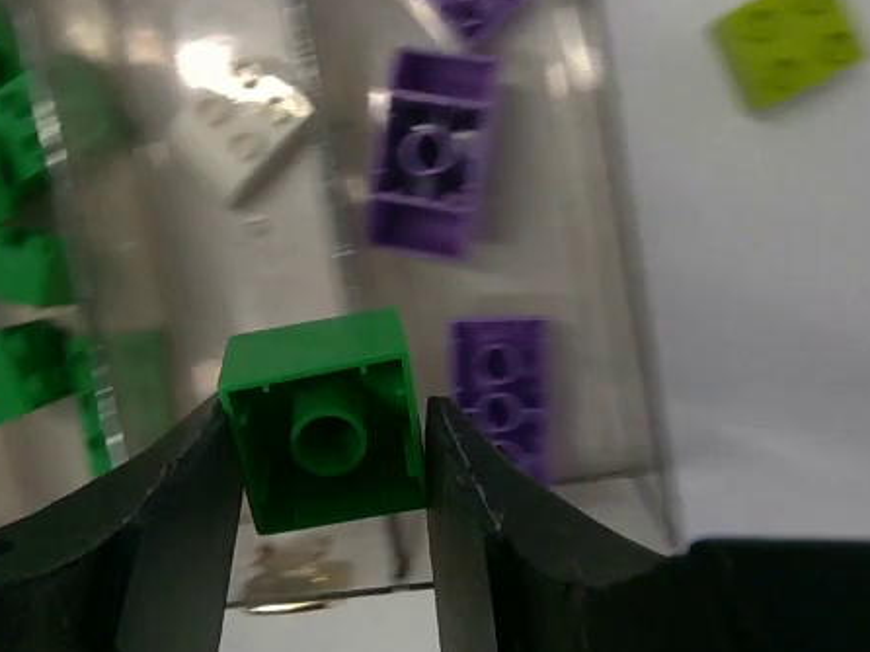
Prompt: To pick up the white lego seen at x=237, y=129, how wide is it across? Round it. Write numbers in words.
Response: four centimetres

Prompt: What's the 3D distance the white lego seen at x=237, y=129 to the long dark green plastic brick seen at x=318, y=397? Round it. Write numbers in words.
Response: fifteen centimetres

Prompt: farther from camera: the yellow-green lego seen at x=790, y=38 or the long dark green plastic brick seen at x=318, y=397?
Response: the yellow-green lego

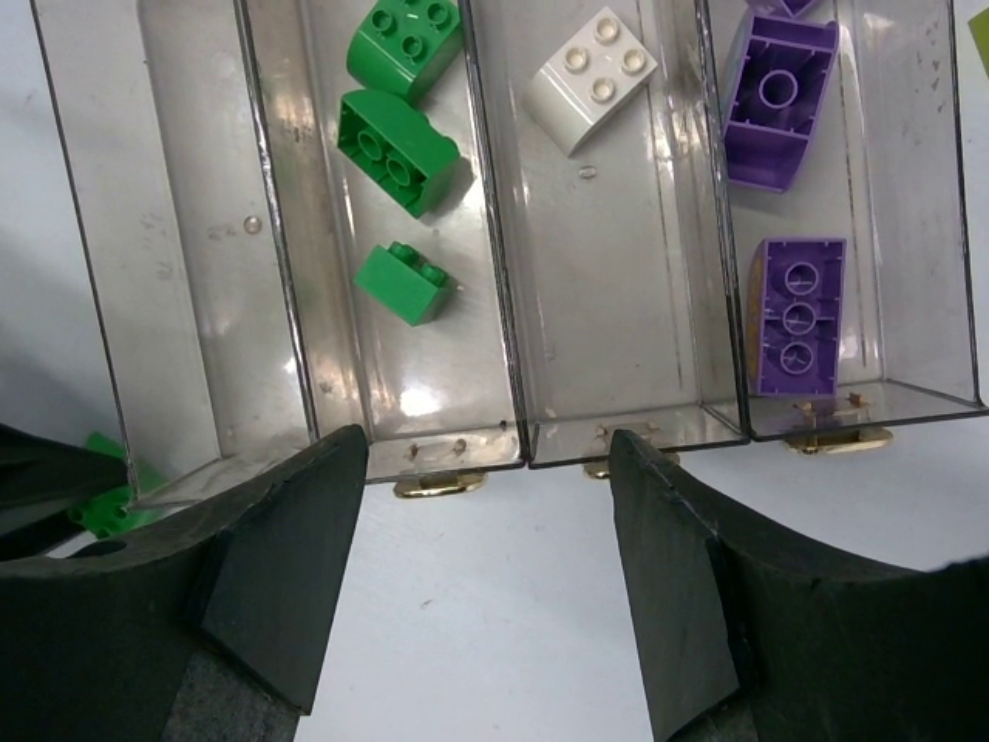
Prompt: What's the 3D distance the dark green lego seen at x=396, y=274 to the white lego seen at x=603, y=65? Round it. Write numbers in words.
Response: twelve centimetres

